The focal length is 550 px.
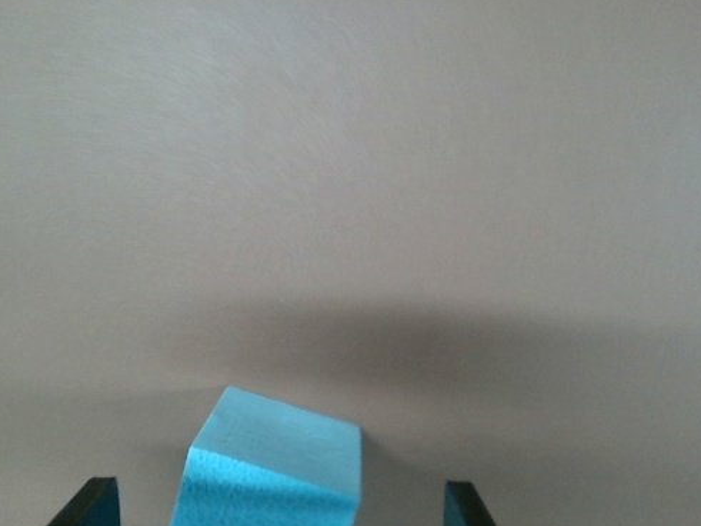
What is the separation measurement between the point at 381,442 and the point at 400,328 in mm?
52

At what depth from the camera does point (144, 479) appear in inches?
9.48

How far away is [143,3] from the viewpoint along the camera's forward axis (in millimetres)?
224

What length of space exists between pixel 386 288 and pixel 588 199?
0.091 meters

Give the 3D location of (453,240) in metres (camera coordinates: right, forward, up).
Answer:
(0.043, 0.234, 0.009)

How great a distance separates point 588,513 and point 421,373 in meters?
0.099

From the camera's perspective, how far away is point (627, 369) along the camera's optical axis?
0.781 ft

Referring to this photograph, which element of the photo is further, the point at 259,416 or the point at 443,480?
the point at 443,480

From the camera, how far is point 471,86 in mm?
229

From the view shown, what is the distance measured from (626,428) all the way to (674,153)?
116mm

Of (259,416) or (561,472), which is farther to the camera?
(561,472)

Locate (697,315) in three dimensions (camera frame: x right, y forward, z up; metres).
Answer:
(0.145, 0.236, -0.022)

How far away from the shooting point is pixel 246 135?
0.229 m

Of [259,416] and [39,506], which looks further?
[39,506]

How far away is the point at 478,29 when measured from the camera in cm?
22.7

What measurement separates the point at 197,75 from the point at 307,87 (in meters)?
0.045

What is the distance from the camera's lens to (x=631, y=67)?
228 millimetres

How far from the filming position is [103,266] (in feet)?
0.762

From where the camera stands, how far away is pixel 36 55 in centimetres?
22.4

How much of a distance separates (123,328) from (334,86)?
0.447 feet

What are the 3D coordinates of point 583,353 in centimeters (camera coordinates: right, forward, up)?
(9.9, 23.8, -3.9)
